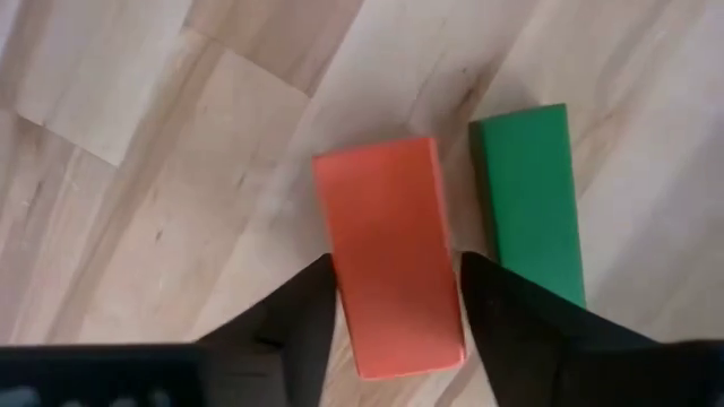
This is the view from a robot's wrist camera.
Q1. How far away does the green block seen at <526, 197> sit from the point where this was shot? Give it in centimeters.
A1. 10.3cm

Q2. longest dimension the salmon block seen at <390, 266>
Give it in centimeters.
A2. 6.1cm

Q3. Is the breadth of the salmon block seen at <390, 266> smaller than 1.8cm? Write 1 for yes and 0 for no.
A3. 0

